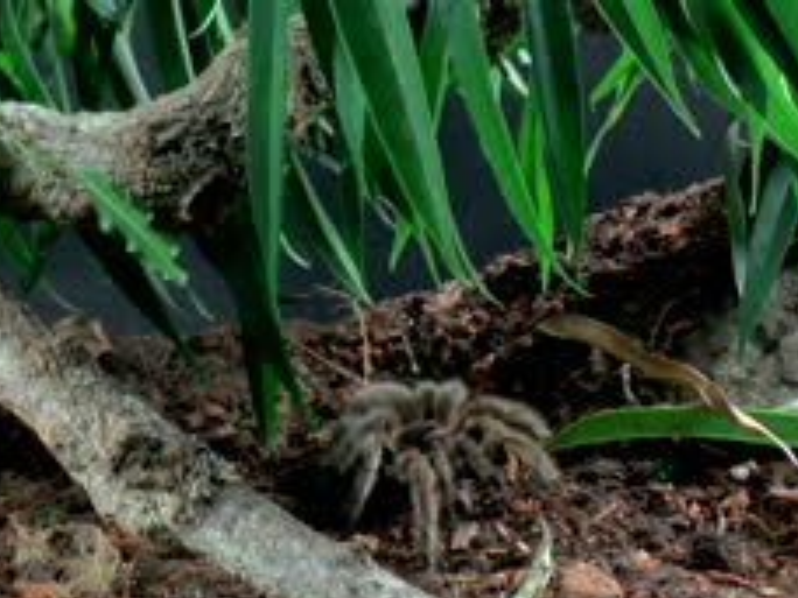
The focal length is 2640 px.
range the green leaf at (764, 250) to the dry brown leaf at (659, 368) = 0.10 meters
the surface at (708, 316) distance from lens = 1.39 meters
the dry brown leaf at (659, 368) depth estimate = 1.20 meters
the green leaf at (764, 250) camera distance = 1.26 meters
